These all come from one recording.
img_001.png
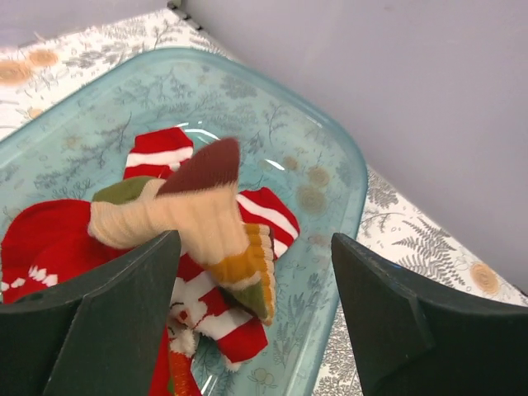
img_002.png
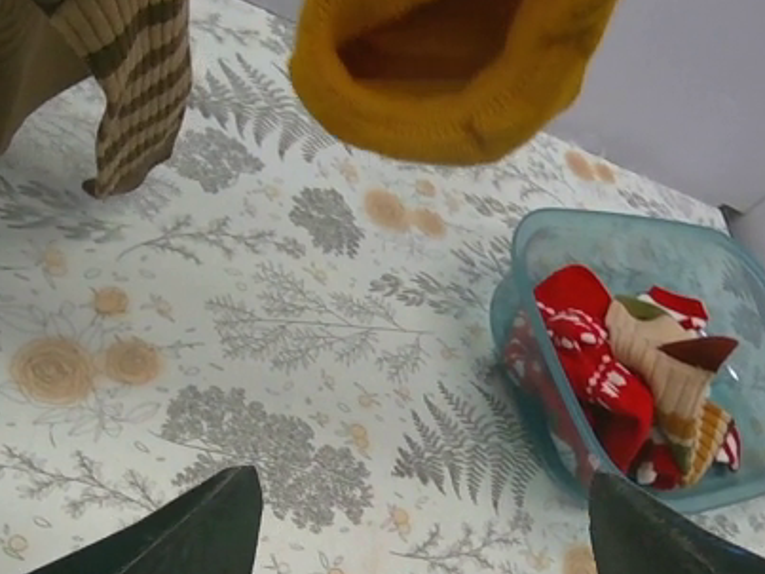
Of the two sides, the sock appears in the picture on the left.
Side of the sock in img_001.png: left.
